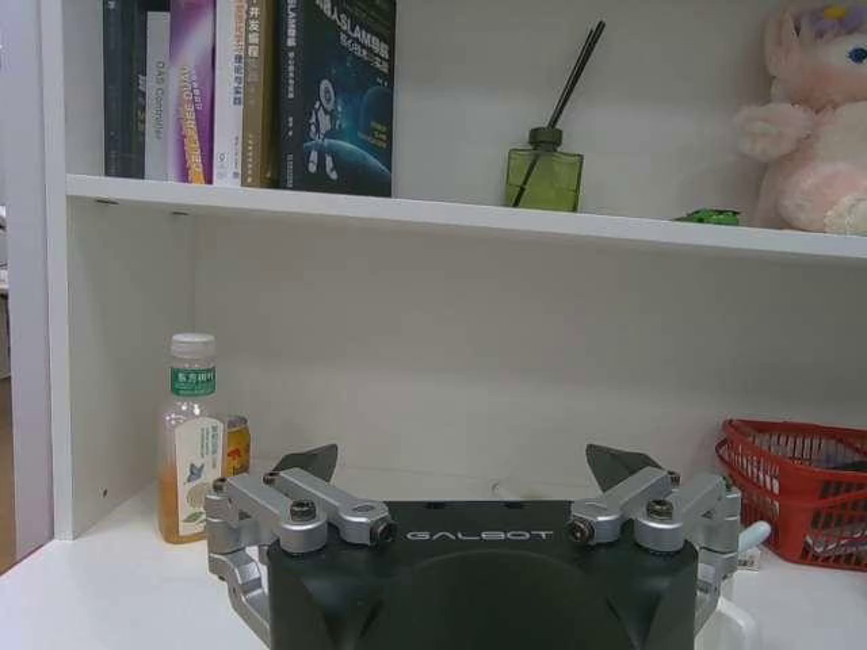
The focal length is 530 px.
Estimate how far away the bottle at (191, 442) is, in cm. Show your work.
Real size ≈ 20.4 cm
Endpoints: (191, 333), (191, 540)
Size in the image = 540 − 333 = 207 px
Depth = focal length × real size ÷ size in the image = 530 × 20.4 ÷ 207 = 52.2 cm
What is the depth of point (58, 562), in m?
0.476
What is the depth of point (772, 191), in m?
0.589
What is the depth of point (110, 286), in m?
0.534
